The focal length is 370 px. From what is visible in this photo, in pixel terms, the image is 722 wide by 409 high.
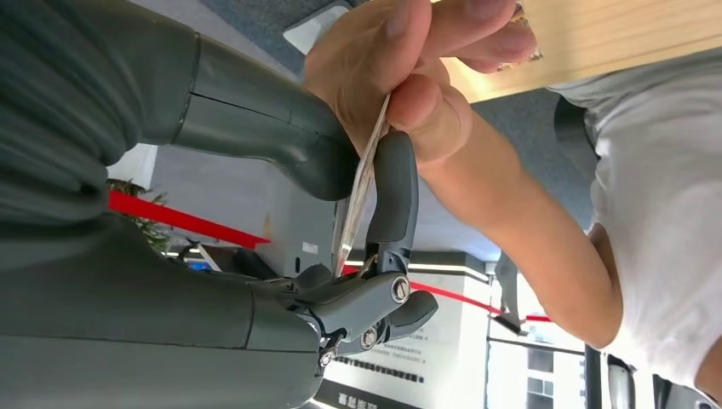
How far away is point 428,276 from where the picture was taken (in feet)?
16.494

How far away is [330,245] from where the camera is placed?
122.5 centimetres
